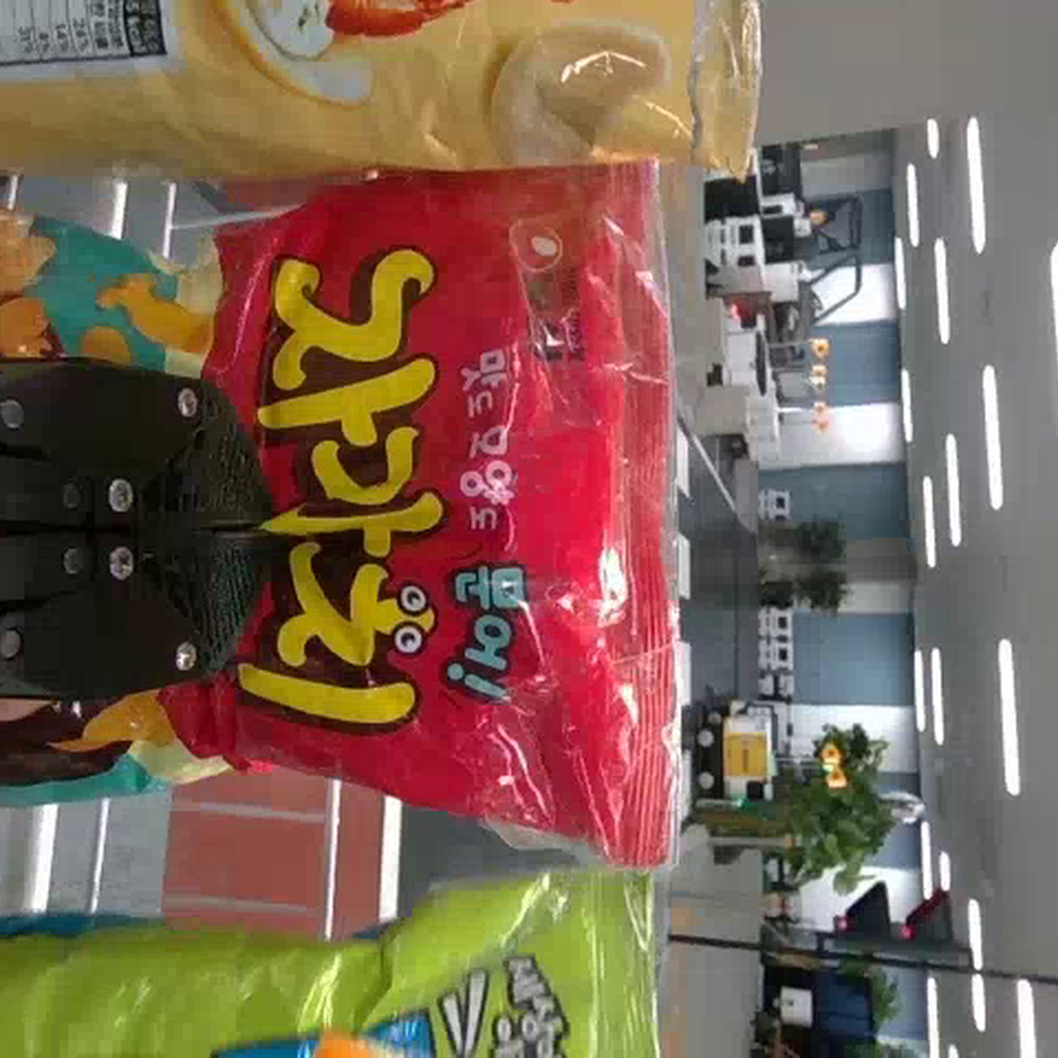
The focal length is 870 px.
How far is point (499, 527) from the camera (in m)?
0.166
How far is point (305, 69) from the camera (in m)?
0.184
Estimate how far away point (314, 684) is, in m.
0.165
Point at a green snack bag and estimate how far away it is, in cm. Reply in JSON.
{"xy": [521, 968], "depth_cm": 19.1}
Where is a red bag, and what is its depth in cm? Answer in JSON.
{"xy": [448, 666], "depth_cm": 16.4}
